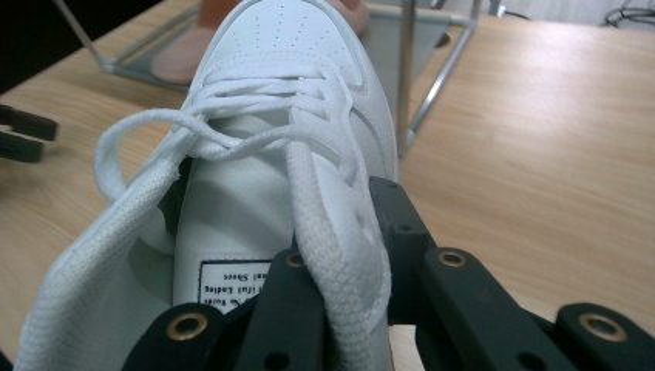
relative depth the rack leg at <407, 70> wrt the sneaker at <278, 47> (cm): 11.3
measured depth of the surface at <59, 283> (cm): 6.3
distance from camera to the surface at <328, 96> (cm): 11.1
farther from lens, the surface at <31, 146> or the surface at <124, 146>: surface at <124, 146>
